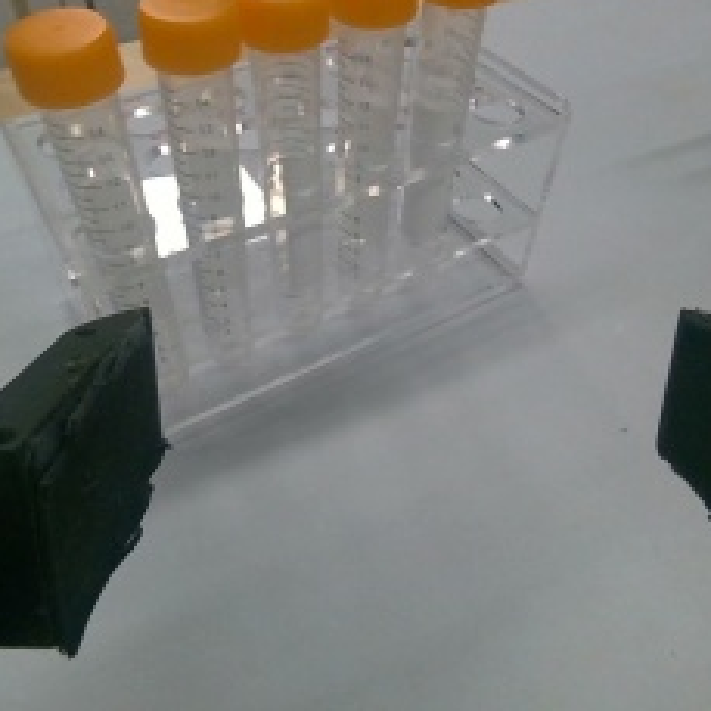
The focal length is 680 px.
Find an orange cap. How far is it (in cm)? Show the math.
Position in the image: (60, 45)
Opposite edges: (13, 71), (116, 45)
Apparent span = √((116 - 13)² + (71 - 45)²) = 106 px
Physical span ≈ 2.0 cm
Distance from the camera = focal length · physical span / apparent span = 680 · 2.0 / 106 = 12.8 cm
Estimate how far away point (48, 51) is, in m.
0.126
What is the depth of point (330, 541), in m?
0.189
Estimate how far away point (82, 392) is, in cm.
7.5
